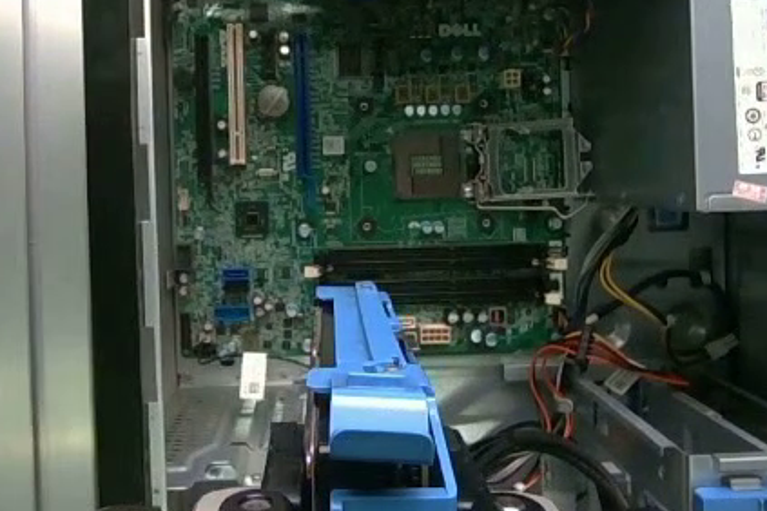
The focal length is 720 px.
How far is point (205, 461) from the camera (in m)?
0.330
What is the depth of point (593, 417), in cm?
40.9
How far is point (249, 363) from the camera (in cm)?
39.3
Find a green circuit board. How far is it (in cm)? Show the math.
Position in the image: (325, 106)
Endpoints: (175, 165), (563, 159)
Size in pixels = √((563 - 175)² + (165 - 159)²) = 388 px
Actual size ≈ 24.2 cm
Distance = focal length × actual size / size in pixels = 720 × 24.2 / 388 = 44.9 cm
